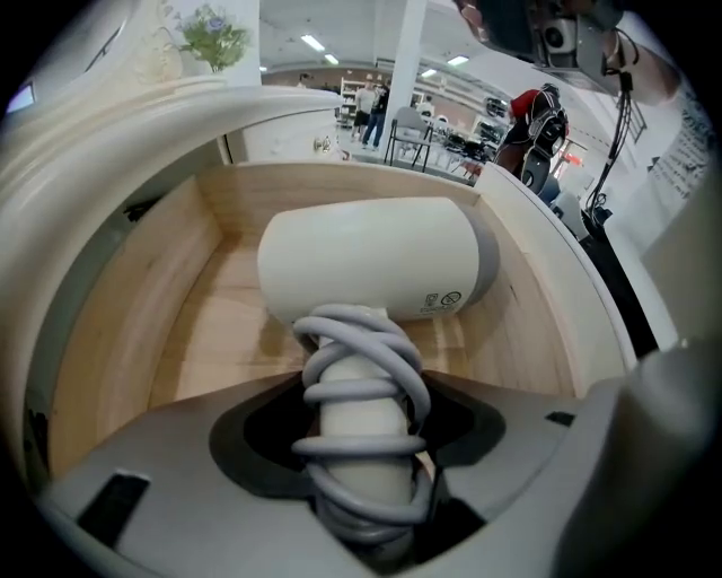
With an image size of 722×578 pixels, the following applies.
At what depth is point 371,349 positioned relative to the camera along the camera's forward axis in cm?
6.3

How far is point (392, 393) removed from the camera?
6.3 centimetres

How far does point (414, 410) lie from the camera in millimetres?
66

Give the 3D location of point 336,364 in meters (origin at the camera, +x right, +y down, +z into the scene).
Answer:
(-0.010, 0.033, 0.071)

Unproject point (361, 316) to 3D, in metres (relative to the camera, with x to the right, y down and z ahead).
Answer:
(0.000, 0.012, 0.077)

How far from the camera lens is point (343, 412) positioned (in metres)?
0.060

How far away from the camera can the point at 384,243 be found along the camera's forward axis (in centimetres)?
8.2

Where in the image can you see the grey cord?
(363, 360)

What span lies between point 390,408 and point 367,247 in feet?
0.243

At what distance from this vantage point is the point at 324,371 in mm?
72

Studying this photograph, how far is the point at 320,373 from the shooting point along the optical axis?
73 millimetres

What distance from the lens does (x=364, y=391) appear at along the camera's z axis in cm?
6.0
